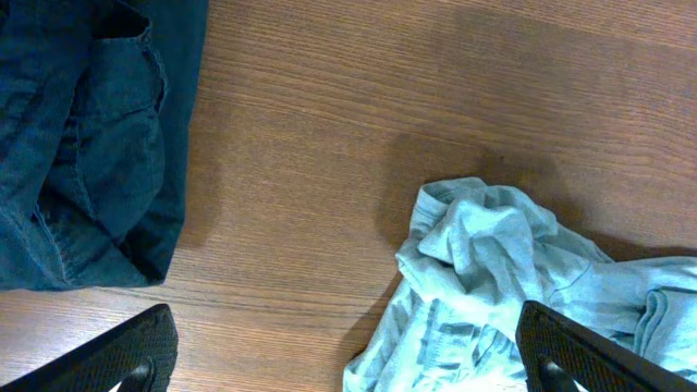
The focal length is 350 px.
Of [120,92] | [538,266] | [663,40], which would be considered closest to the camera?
[120,92]

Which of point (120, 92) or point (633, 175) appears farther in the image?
point (633, 175)

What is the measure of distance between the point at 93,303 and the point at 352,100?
10.31 inches

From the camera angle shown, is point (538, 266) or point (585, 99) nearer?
point (538, 266)

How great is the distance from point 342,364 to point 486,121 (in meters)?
0.235

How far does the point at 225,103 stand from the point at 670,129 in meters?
0.367

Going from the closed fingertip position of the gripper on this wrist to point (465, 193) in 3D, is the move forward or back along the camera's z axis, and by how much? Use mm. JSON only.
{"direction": "forward", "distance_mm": 156}

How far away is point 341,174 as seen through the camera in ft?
0.924

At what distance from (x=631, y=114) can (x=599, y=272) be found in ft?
0.442

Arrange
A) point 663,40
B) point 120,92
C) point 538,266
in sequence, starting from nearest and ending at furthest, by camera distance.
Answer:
point 120,92, point 538,266, point 663,40

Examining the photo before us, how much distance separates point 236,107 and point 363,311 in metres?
0.193

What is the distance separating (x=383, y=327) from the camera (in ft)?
0.959

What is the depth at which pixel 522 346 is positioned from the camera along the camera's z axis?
94 millimetres

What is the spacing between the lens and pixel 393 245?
0.956 feet

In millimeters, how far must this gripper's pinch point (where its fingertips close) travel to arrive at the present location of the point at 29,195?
176

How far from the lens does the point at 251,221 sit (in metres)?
0.281

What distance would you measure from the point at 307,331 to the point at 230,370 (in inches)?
2.87

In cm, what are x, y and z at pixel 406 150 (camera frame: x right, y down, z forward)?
(4.5, -3.7, 28.3)

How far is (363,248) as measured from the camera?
290 millimetres

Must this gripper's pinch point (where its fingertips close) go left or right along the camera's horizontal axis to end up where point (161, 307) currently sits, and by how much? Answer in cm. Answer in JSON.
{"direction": "left", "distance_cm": 4.7}

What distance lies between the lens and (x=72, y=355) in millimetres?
66

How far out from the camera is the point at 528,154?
11.42 inches

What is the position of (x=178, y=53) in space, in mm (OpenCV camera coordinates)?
(-120, -100, 245)

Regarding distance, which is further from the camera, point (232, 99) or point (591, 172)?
point (591, 172)

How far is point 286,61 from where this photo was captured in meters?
0.269

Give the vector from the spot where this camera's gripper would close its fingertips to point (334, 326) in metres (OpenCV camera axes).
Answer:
(-0.012, 0.075, 0.201)

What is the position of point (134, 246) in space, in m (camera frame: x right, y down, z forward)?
(-0.153, 0.035, 0.249)
